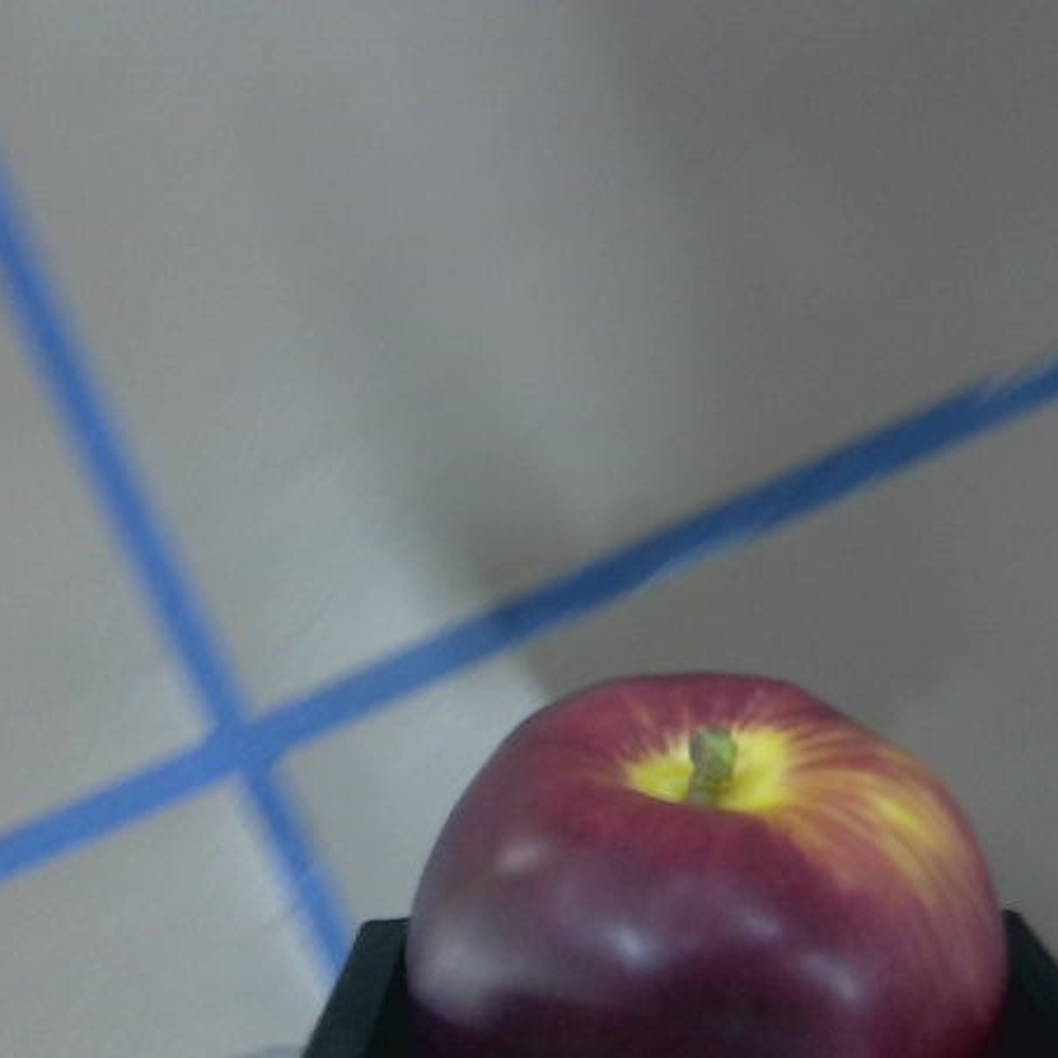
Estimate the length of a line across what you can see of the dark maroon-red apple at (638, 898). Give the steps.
Physical size ≈ 8.4 cm
Opposite edges: (417, 898), (995, 898)
Apparent size = 995 - 417 = 578 px
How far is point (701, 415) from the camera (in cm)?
23.0
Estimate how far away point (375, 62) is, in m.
0.219
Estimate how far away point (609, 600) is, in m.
0.237
